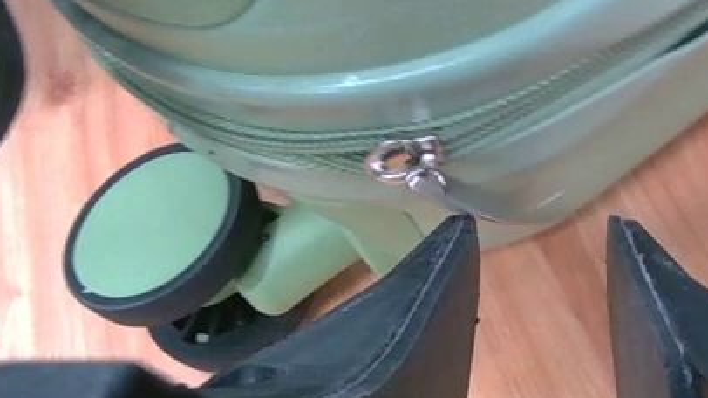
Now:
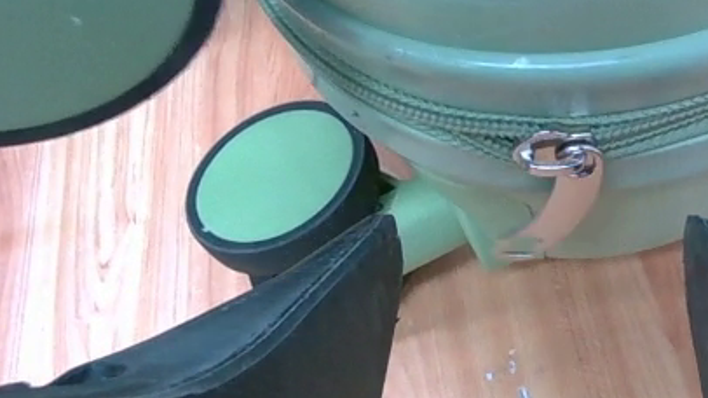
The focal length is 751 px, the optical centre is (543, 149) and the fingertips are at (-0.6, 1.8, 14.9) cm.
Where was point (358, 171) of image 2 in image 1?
[237, 205]
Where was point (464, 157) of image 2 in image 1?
[326, 178]
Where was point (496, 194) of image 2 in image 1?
[373, 207]
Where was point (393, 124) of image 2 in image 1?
[249, 157]
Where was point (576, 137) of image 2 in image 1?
[421, 141]
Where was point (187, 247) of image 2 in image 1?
[76, 311]
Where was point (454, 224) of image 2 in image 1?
[342, 242]
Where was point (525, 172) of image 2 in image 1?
[382, 183]
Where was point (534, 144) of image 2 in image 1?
[383, 154]
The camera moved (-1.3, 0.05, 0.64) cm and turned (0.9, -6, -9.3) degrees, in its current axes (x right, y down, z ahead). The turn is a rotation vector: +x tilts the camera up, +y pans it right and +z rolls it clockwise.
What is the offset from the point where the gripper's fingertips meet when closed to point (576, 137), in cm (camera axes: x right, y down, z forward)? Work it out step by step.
Same point in image 1: (421, 141)
Lens distortion: small
Without the rotation = (421, 141) rotated by (-0.9, 6, 9.3) degrees = (502, 140)
Parallax in x = 502 − 576 = -74 px
Pixels from centre = 502 − 543 = -41 px
Depth = (focal length × move right − pixels from centre × move ahead) ÷ parallax = (751 × (-1.3) − (-41) × 0.64) ÷ (-74) = (-976.3 − (-26.24)) ÷ (-74) = -950.06 ÷ (-74) = 12.8 cm
Right of the camera = (x − centre x) × depth ÷ focal length = (576 − 543) × 12.8 ÷ 751 = 0.6 cm
Down from the camera = (y − centre y) × depth ÷ focal length = (137 − 149) × 12.8 ÷ 751 = -0.2 cm
Offset = (right, down, depth) − fingertips = (0.6, -0.2, 12.8) − (-0.6, 1.8, 14.9) = (1.2, -2.0, -2.1) cm
If I closed now, would that point be between the fingertips? no
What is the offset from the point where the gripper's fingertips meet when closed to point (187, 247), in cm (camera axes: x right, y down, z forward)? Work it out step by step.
Same point in image 1: (76, 311)
Lens distortion: small, but the parallax is too slight for a reliable depth
Depth by eye ≈ 25.6 cm
Right of the camera = (x − centre x) × depth ÷ focal length = (187 − 543) × 25.6 ÷ 751 = -12.1 cm
Down from the camera = (y − centre y) × depth ÷ focal length = (247 − 149) × 25.6 ÷ 751 = 3.3 cm
Offset = (right, down, depth) − fingertips = (-12.1, 3.3, 25.6) − (-0.6, 1.8, 14.9) = (-11.5, 1.5, 10.7) cm
If I closed now, would that point be between the fingertips? no
